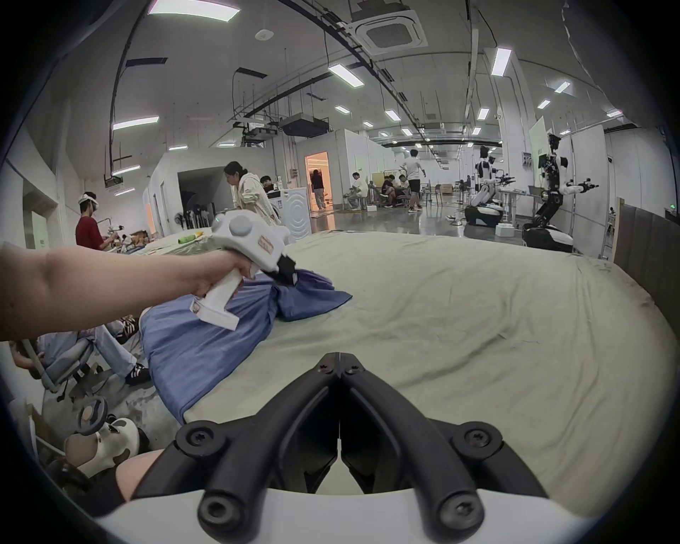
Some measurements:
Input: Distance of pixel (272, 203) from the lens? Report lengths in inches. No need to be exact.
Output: 103 inches
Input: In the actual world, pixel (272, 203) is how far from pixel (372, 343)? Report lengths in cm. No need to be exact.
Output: 273 centimeters
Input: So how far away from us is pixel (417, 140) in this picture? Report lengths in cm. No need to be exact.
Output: 662 centimeters
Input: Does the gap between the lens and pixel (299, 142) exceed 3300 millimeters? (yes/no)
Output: yes
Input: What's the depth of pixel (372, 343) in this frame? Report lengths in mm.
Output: 331 millimeters
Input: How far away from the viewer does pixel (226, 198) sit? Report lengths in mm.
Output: 6319 millimeters
